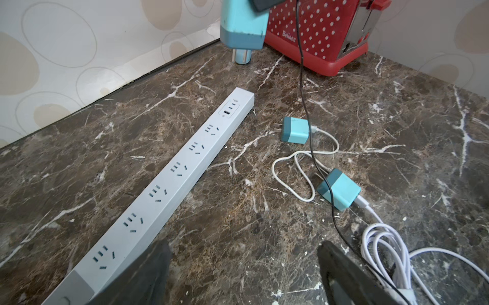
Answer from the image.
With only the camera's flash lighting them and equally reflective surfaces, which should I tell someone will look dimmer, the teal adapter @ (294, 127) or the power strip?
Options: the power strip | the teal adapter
the teal adapter

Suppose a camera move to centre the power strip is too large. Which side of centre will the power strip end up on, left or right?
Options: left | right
right

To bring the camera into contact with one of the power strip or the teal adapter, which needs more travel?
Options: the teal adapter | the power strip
the teal adapter

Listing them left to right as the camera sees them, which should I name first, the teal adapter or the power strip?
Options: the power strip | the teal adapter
the power strip

